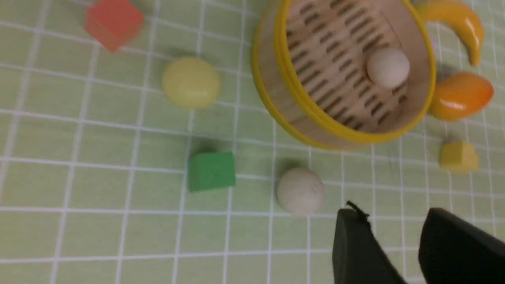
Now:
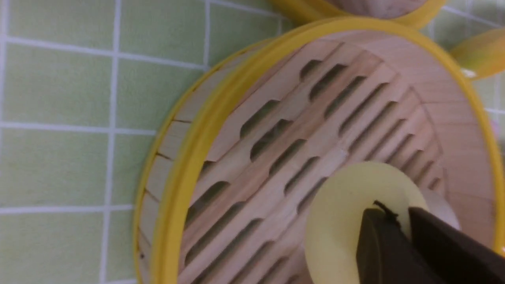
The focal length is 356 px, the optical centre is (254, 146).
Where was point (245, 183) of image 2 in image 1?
[296, 22]
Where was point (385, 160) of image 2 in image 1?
[366, 32]
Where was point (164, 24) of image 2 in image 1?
out of view
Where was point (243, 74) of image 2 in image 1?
out of view
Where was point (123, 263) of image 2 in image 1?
[240, 59]
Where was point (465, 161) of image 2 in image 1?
[408, 28]
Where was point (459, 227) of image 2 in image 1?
[410, 62]
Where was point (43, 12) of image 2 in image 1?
out of view
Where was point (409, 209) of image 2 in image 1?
on the gripper
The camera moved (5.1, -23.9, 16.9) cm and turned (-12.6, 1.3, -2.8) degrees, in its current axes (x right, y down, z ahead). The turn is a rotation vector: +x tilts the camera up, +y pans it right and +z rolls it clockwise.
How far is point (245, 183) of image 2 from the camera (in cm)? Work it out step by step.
Match in image 1: (296, 22)
Lens distortion: small
With the camera's turn undone = (296, 22) rotated by (12.6, -1.3, 2.8) degrees = (301, -72)
Parallax in y = -72 - 183 = -255 px
Pixels from centre = -72 - 146 = -218 px
Depth = (focal length * move down - pixels from centre * move ahead) / parallax = (356 * (-23.9) - (-218) * 16.9) / (-255) = (-8508.4 - (-3684.2)) / (-255) = -4824.2 / (-255) = 18.9 cm
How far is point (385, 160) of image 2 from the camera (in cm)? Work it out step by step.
Match in image 1: (366, 32)
Lens distortion: small
With the camera's turn undone = (366, 32) rotated by (12.6, -1.3, 2.8) degrees = (376, -55)
Parallax in y = -55 - 160 = -215 px
Pixels from centre = -55 - 146 = -201 px
Depth = (focal length * move down - pixels from centre * move ahead) / parallax = (356 * (-23.9) - (-201) * 16.9) / (-215) = (-8508.4 - (-3396.9)) / (-215) = -5111.5 / (-215) = 23.8 cm
